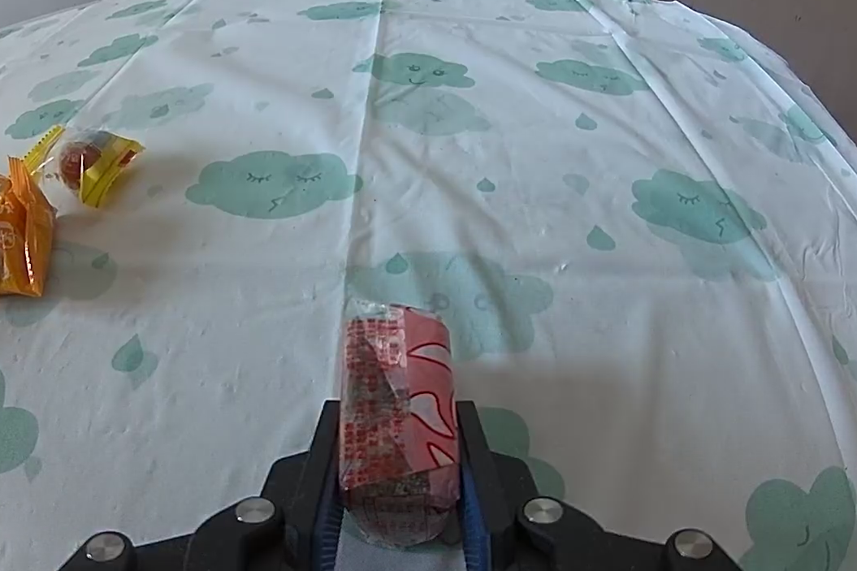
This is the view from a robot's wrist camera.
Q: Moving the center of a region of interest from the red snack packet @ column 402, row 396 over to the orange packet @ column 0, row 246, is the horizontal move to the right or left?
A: left
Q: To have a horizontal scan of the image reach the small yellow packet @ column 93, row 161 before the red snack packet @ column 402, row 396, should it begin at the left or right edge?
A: left
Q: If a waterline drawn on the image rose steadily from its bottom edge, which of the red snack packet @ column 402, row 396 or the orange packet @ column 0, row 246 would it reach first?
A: the red snack packet
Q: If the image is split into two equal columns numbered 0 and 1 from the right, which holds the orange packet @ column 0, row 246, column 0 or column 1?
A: column 1
